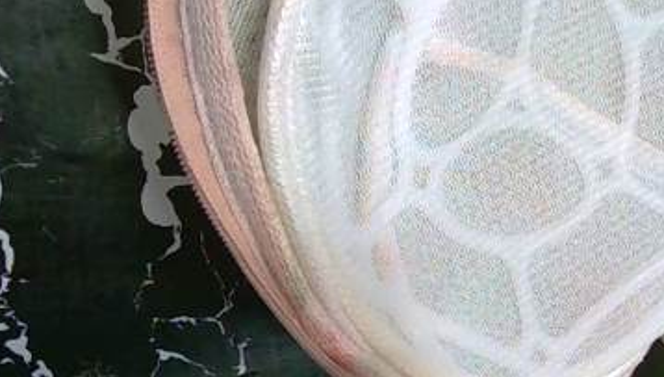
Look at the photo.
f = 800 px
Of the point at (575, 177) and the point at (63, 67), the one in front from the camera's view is the point at (63, 67).
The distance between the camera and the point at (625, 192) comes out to 207 mm.
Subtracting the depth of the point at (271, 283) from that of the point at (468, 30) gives 30 mm.
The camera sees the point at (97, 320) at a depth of 172 mm.
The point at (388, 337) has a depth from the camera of 164 mm.
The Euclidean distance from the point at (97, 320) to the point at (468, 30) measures 101 mm.
